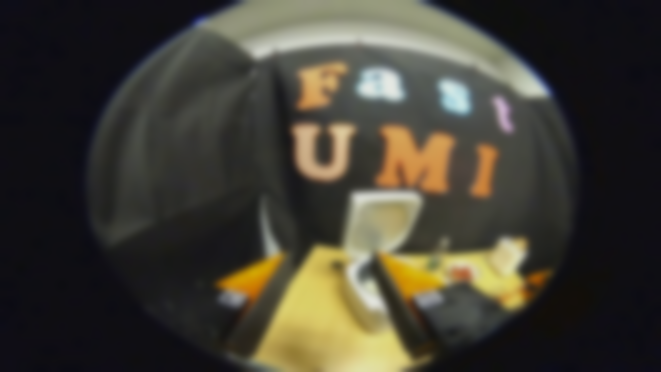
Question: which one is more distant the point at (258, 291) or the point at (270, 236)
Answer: point at (270, 236)

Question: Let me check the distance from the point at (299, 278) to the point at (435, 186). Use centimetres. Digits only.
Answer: 74.8

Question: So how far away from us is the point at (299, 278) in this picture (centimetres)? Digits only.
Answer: 57.4

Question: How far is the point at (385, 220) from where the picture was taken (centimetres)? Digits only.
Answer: 45.7

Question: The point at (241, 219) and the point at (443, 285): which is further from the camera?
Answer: point at (241, 219)

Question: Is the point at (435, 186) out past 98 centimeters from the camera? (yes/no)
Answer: no

